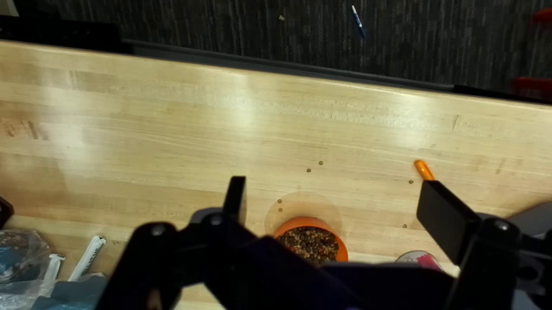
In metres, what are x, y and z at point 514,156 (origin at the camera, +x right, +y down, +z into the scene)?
(0.342, 0.001, 0.456)

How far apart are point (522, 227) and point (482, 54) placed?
1.154 m

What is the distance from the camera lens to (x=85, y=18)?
52.89 inches

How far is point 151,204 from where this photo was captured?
0.504 m

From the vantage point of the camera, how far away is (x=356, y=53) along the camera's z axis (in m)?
1.343

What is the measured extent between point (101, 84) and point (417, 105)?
44.3cm

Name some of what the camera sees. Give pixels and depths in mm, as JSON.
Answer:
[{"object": "dust pan", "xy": [532, 218], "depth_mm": 458}]

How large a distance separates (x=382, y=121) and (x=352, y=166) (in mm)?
79

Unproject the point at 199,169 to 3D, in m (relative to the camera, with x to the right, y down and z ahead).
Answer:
(-0.118, 0.022, 0.483)

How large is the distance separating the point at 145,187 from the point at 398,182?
1.276ft

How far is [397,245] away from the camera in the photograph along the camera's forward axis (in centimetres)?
51.2

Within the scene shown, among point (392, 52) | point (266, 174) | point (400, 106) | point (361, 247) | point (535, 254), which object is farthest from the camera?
point (392, 52)

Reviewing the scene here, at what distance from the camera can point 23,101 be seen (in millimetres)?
455

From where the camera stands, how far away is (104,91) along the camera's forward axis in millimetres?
449

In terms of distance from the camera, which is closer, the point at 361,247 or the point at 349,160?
the point at 349,160

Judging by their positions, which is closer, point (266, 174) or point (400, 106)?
point (400, 106)

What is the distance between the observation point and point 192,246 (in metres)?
0.108

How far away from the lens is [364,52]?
1.341 metres
